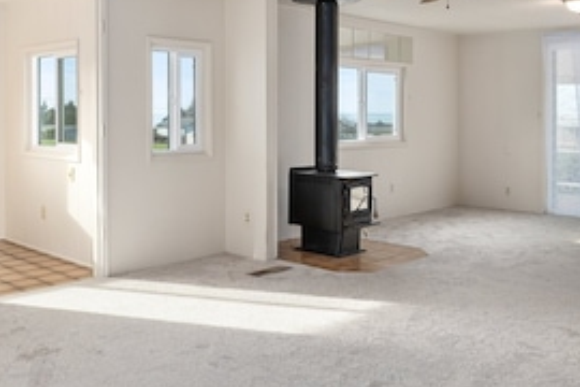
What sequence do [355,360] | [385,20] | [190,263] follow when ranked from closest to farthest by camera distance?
1. [355,360]
2. [190,263]
3. [385,20]

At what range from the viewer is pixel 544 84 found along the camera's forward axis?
8.85 metres

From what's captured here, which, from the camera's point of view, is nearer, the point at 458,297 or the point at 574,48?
the point at 458,297

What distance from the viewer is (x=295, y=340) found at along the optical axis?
3.93m

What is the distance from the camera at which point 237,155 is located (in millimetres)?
6057

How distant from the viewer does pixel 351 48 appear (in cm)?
775

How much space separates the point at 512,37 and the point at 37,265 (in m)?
6.66

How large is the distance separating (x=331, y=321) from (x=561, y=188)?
18.6ft

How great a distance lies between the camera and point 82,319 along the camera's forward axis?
4200 millimetres

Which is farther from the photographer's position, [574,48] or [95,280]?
[574,48]

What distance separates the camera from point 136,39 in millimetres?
5267

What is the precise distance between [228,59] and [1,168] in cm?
267

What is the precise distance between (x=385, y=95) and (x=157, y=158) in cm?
372

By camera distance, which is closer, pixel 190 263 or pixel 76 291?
pixel 76 291

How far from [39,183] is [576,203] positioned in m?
6.44

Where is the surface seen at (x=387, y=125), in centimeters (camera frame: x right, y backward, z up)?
(118, -848, 86)

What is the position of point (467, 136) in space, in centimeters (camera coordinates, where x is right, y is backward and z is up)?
(241, -964, 82)

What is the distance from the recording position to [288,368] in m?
3.51

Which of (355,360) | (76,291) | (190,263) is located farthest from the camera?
(190,263)

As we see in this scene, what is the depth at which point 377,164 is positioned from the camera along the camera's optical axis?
8172 mm

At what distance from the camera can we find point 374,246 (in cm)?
665

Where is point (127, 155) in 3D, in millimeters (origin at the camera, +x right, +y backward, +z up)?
(-1309, -5320, 307)

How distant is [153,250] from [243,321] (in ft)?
5.41
